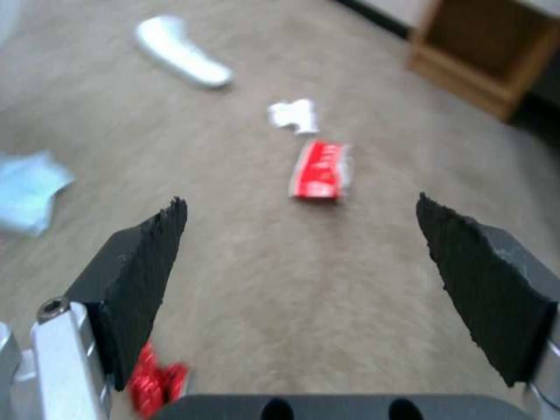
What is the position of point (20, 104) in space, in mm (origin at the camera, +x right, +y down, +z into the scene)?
(-449, -132, 486)

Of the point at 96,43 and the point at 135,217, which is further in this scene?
the point at 96,43

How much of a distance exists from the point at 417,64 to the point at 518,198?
54.1 centimetres

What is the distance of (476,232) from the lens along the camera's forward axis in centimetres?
9.0

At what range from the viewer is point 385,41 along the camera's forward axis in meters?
1.244

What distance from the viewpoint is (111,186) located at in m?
0.433

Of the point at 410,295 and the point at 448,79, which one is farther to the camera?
the point at 448,79

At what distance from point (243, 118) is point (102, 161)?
11.07 inches

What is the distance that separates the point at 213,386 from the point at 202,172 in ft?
0.907

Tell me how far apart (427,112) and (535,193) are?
33.9 cm

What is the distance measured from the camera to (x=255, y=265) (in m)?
0.422

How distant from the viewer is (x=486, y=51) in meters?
1.202

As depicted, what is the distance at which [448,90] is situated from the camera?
3.584 feet

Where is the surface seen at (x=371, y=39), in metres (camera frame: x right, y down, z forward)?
(0.381, -0.532, 1.201)

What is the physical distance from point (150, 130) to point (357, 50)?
0.837 m

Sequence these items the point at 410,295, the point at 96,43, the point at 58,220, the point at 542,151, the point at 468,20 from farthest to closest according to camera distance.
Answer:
the point at 468,20
the point at 542,151
the point at 96,43
the point at 410,295
the point at 58,220

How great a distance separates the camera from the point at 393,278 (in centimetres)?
47.8

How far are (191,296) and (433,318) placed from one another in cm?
37.4

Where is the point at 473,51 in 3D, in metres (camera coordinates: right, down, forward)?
(0.824, -0.503, 1.220)

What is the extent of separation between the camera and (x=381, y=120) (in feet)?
2.632

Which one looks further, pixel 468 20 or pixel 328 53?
pixel 468 20

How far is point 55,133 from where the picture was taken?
46.7 cm

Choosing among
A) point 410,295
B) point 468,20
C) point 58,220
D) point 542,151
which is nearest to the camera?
point 58,220
